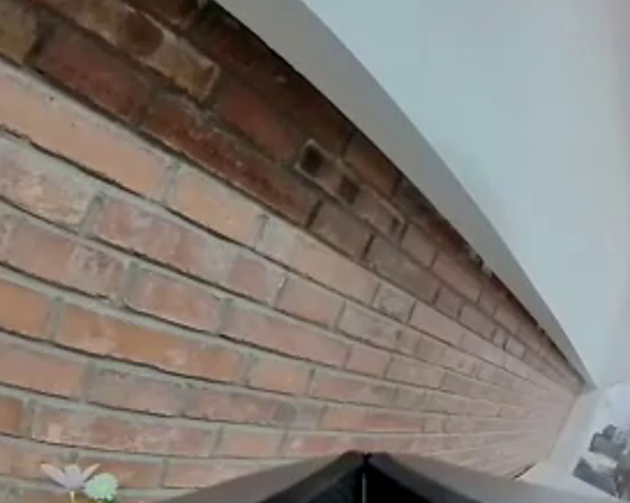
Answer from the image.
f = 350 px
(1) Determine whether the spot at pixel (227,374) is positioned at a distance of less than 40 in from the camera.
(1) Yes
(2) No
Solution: (1)
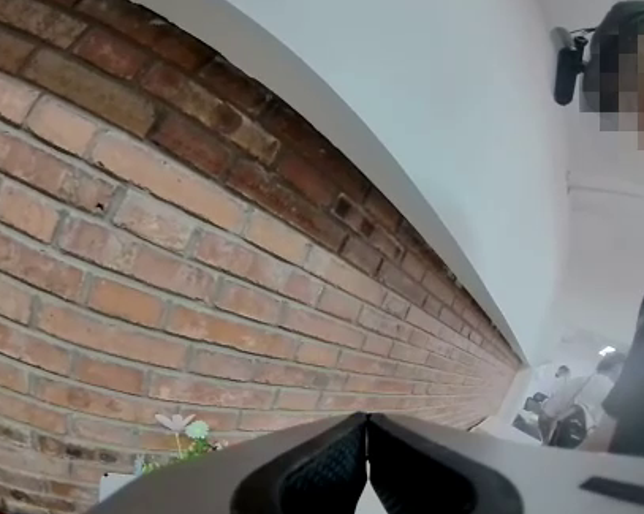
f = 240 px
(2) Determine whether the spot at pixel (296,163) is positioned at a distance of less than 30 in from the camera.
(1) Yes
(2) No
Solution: (1)
